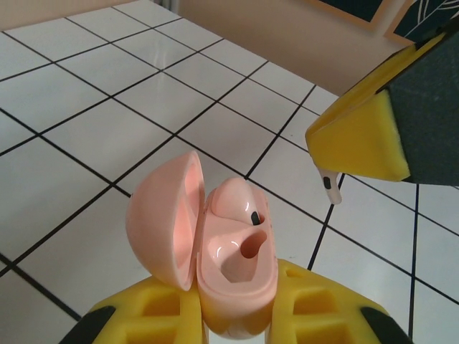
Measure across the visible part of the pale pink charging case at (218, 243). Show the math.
Real span ≈ 4.4 cm
Opposite edges: (147, 177), (274, 296)
Span in pixels = √((274 − 147)² + (296 − 177)²) = 174 px
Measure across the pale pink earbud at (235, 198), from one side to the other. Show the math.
Real span ≈ 1.2 cm
Opposite edges: (215, 193), (255, 204)
Span in pixels = √((255 − 215)² + (204 − 193)²) = 41 px
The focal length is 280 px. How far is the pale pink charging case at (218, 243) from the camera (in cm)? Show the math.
Depth = focal length × real span ÷ span in pixels = 280 × 4.4 ÷ 174 = 7.1 cm
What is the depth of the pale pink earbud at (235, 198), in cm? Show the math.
Depth = focal length × real span ÷ span in pixels = 280 × 1.2 ÷ 41 = 8.2 cm
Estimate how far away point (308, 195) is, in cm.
32.8
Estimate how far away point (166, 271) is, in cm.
6.5
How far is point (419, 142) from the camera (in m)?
0.097
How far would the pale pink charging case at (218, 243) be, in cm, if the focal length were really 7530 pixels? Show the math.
Depth = focal length × real span ÷ span in pixels = 7530 × 4.4 ÷ 174 = 190.4 cm
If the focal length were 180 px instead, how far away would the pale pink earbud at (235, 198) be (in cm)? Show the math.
Depth = focal length × real span ÷ span in pixels = 180 × 1.2 ÷ 41 = 5.3 cm
